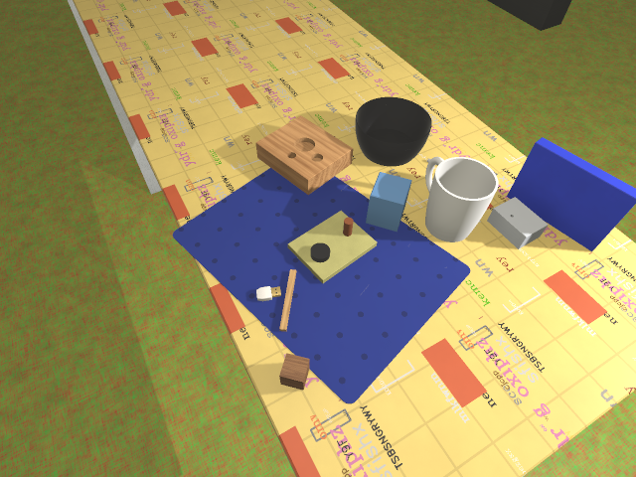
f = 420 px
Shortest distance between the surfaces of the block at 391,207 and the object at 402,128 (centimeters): 6.6
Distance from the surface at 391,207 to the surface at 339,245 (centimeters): 8.8
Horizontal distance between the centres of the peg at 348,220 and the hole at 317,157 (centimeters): 13.6
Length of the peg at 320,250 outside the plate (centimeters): 0.9
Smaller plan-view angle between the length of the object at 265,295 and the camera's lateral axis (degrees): 11
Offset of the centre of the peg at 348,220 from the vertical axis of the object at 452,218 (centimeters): 15.1
